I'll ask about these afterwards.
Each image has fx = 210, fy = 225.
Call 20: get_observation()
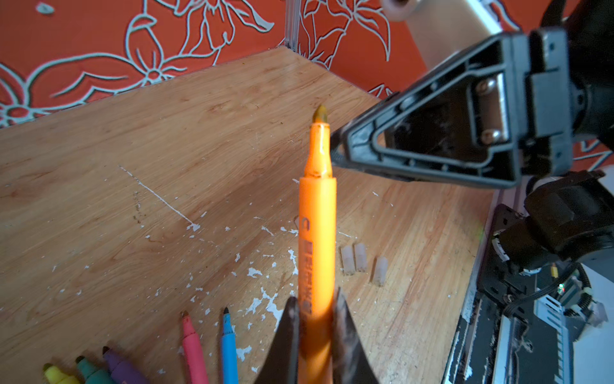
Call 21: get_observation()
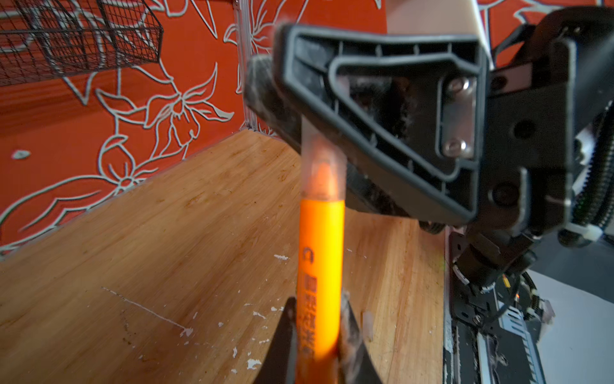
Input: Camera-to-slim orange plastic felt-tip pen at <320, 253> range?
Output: 67 mm.
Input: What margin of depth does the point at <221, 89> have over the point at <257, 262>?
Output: 309 mm.
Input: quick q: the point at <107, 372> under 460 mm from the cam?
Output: Yes.
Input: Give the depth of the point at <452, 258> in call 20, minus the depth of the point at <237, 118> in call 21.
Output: -483 mm.
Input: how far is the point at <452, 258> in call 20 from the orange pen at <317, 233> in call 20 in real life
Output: 354 mm.
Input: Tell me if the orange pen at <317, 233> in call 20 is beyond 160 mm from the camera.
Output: No.
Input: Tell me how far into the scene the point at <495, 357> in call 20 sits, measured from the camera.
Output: 269 mm.
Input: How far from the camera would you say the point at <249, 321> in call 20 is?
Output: 250 mm.
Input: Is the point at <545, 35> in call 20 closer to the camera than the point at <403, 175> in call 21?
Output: No.
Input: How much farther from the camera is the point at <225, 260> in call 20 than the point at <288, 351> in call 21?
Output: 225 mm.
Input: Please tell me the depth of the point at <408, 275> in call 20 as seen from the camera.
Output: 311 mm.
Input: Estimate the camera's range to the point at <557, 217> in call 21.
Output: 72 mm.
